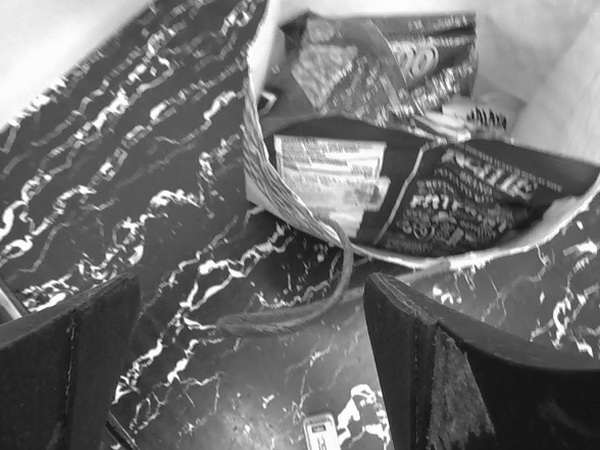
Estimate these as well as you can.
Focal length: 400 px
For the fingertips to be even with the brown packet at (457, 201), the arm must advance 0.099 m.
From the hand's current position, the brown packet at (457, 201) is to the right.
